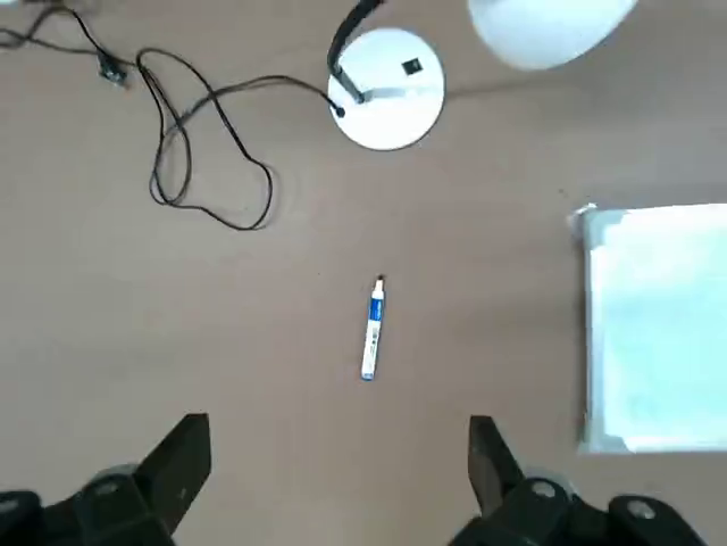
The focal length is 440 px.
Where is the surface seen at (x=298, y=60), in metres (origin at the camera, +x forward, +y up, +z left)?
(0.540, 0.269, 0.083)

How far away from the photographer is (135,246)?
589 mm

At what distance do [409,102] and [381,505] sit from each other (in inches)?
20.46

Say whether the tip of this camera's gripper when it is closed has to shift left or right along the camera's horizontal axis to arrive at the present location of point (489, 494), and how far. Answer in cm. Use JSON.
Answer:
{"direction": "right", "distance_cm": 4.0}

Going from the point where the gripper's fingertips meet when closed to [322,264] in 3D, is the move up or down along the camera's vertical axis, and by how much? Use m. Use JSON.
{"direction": "up", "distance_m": 0.070}

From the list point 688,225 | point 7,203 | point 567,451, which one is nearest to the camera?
point 688,225

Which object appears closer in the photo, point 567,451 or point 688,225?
point 688,225

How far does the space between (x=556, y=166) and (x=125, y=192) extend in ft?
1.802

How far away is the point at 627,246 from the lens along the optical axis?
0.514m

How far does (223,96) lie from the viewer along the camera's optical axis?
1.819 feet

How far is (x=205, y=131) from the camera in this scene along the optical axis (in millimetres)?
562

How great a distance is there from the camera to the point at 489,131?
526 millimetres

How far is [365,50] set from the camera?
0.513 m

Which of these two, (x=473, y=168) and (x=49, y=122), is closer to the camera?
(x=473, y=168)

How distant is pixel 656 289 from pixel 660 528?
1.706 feet

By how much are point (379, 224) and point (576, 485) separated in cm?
41.8

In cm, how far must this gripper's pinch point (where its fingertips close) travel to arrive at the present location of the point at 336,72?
34.1

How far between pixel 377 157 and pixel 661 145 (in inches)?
13.02

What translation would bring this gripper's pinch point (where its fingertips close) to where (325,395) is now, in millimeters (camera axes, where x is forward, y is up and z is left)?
(428, -103, 45)

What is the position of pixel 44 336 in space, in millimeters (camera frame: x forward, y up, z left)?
(618, -80, 454)

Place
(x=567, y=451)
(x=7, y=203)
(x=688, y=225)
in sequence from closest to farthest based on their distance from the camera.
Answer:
(x=688, y=225) → (x=567, y=451) → (x=7, y=203)

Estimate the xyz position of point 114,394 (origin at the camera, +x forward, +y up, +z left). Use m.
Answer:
(0.616, -0.162, 0.354)

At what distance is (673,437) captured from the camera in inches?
21.00

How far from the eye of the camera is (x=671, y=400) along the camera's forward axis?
52.9 cm

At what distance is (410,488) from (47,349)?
0.544 metres

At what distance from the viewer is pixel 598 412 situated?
538mm

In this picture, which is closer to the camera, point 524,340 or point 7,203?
point 524,340
